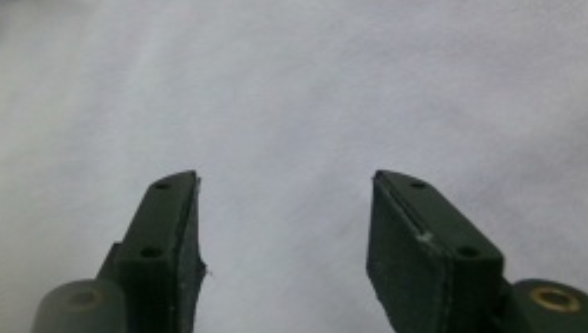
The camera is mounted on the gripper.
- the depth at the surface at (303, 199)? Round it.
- About 0.18 meters from the camera.
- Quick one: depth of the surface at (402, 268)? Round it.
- Looks like 0.09 meters.
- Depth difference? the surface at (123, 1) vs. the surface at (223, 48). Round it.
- Estimated 0.04 meters.
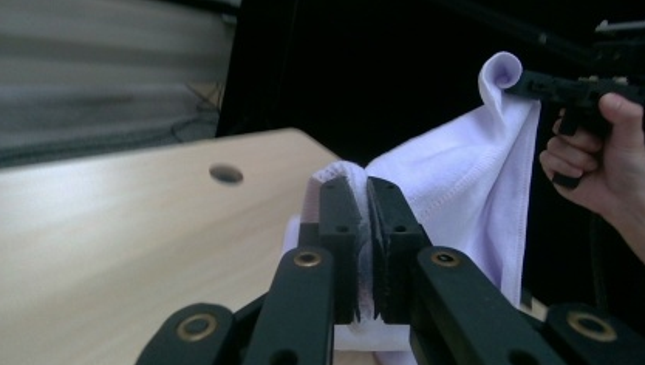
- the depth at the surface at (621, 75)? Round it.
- About 0.32 meters from the camera.
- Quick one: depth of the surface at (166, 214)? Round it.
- Looks like 0.38 meters.
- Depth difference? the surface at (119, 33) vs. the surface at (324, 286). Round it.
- Estimated 1.27 meters.
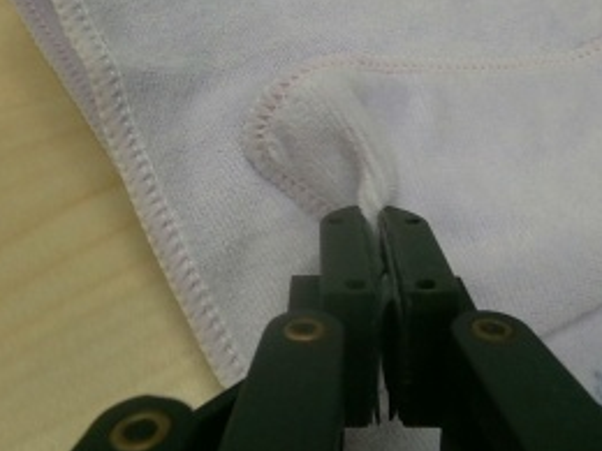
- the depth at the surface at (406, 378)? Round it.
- About 0.08 meters from the camera.
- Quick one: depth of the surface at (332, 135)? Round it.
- Looks like 0.11 meters.
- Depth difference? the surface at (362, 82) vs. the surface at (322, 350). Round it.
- Estimated 0.07 meters.
